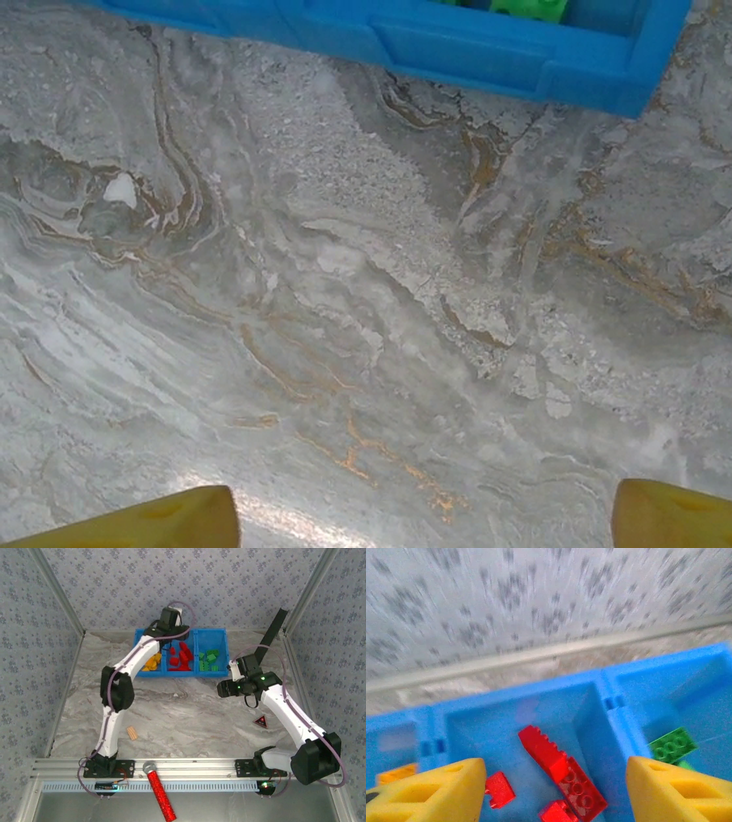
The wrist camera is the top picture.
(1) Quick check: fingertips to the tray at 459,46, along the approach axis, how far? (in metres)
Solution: About 0.153 m
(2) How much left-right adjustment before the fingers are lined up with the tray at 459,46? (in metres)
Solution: Right 0.014 m
